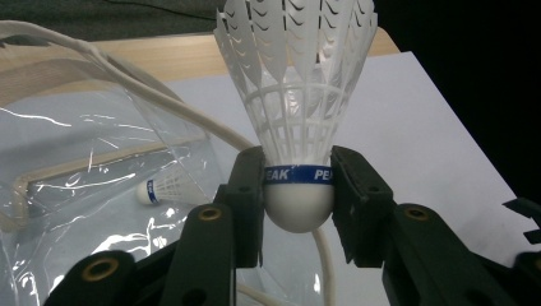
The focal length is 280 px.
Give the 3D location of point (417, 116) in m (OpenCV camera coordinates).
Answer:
(0.288, -0.070, 0.533)

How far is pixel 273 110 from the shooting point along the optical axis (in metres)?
0.091

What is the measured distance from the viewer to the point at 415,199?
441 mm

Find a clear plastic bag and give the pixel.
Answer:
(82, 158)

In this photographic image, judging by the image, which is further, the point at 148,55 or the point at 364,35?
the point at 148,55

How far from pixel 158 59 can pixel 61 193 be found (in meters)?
0.233

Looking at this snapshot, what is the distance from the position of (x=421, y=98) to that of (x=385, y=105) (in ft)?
0.347

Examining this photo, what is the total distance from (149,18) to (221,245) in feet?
4.845

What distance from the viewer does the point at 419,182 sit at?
45.9 cm

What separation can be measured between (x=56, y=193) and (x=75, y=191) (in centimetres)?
1.7

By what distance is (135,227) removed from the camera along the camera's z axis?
0.978ft

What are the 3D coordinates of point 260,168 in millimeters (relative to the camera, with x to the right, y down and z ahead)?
(-3, 6, 94)

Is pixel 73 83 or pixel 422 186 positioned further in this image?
pixel 422 186

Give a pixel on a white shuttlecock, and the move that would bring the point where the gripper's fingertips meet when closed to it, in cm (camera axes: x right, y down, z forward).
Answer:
(296, 96), offset (-0.2, -2.5, -2.3)

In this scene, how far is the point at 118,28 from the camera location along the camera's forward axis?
1.196 metres

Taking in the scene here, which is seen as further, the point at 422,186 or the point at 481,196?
the point at 481,196

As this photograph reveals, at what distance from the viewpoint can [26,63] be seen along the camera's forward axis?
0.233 metres

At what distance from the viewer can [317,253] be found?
0.350 m

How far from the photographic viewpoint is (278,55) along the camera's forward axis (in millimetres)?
86
